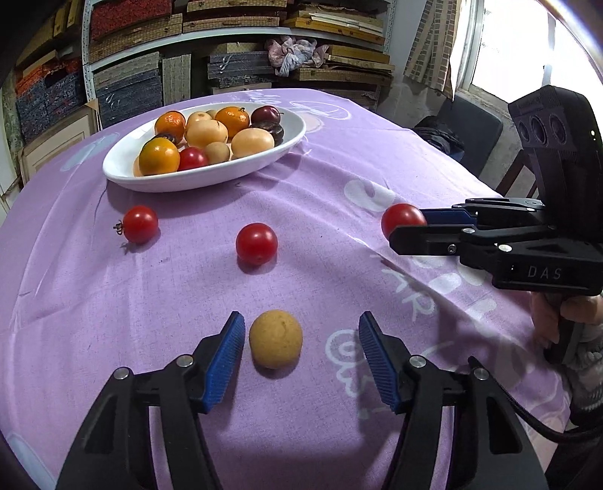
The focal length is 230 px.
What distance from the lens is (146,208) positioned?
147mm

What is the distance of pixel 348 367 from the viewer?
0.114 m

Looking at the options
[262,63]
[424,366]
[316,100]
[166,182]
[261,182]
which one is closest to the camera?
[424,366]

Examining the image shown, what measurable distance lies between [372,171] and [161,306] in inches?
10.03

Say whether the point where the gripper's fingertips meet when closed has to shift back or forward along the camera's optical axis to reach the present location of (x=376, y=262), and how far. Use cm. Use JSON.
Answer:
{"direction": "forward", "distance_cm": 3.2}

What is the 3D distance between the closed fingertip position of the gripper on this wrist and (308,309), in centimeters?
0.7

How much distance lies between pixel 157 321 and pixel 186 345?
2.6 cm

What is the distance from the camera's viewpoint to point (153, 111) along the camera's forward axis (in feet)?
1.451

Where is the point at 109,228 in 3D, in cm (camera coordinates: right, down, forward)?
(-18.1, -2.6, 16.0)

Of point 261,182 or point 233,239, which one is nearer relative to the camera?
point 233,239

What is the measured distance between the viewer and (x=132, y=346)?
104 mm

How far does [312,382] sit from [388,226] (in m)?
0.104

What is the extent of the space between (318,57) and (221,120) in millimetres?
1259

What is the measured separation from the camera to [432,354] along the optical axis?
0.119 m

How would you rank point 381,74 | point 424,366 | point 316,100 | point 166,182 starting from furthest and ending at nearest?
point 381,74 > point 316,100 > point 166,182 > point 424,366

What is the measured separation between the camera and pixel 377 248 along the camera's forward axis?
0.565 ft

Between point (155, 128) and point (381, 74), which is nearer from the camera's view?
point (155, 128)

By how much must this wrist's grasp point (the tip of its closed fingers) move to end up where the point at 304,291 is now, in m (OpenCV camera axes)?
(0.001, -0.013, 0.012)

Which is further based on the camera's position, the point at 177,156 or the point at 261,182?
the point at 261,182

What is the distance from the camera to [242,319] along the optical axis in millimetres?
115

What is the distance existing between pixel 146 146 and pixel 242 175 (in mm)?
94

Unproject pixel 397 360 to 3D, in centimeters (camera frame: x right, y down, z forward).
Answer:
(3.6, 4.0, 7.7)

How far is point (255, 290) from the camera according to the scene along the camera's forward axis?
5.52 inches

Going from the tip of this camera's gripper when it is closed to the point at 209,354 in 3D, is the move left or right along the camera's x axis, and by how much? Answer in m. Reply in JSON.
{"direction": "left", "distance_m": 0.035}

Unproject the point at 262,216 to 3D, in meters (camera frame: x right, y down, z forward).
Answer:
(-0.032, -0.032, 0.181)

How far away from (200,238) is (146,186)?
71 mm

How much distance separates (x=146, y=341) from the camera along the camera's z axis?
4.25 inches
